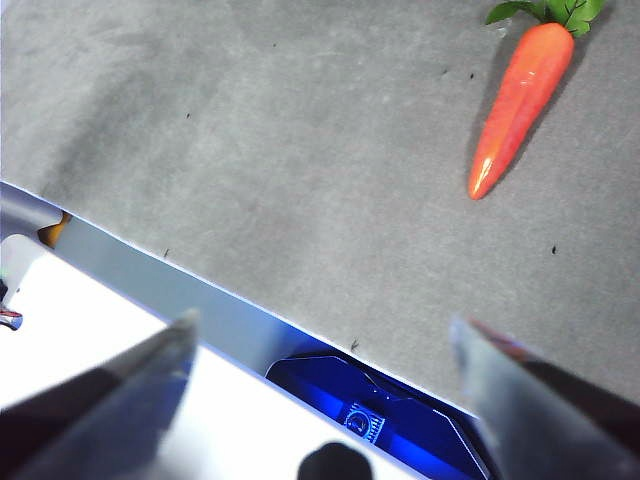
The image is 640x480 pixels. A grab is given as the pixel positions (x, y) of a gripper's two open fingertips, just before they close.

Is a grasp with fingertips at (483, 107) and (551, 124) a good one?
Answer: Yes

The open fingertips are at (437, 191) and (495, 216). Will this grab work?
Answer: No

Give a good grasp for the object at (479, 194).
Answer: [[480, 114], [547, 132]]

